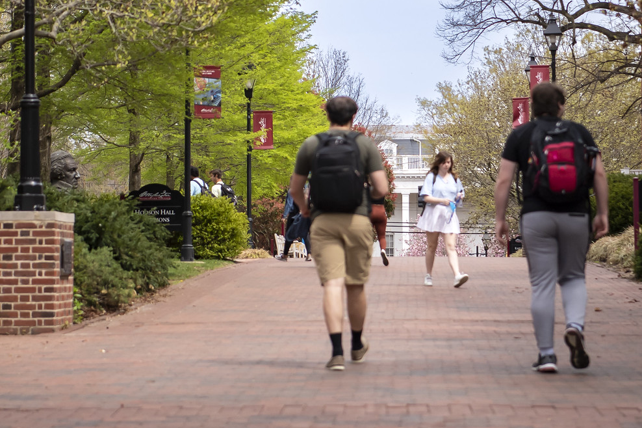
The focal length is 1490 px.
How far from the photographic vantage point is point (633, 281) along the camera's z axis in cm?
2178

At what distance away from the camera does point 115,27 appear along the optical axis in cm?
2022

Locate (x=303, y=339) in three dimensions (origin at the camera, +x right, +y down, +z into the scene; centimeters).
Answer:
(-15, 107, 1277)

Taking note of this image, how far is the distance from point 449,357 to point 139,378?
2525 millimetres

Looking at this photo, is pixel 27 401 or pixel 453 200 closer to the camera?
pixel 27 401

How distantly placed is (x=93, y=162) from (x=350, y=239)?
30808mm

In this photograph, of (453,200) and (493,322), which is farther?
(453,200)

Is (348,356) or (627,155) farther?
(627,155)

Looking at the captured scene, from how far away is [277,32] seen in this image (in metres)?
33.4

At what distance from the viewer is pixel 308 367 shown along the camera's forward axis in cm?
1060

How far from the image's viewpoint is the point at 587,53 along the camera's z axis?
51.6 metres

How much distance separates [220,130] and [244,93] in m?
1.01

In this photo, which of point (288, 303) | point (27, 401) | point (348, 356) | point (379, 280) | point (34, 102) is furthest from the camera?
point (379, 280)

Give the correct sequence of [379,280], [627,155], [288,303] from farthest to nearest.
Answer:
[627,155], [379,280], [288,303]

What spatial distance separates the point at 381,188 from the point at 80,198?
8.78 metres

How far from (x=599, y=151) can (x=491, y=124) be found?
181 feet

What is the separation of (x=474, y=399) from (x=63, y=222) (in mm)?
6175

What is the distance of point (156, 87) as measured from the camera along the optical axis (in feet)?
84.0

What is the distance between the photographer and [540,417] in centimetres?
807

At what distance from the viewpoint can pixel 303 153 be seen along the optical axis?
10.5 m

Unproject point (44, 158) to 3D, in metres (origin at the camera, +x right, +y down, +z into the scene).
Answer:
(-5.17, -1.04, 27.75)

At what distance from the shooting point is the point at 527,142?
1002 cm

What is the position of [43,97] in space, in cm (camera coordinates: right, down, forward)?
(-460, -194, 2461)
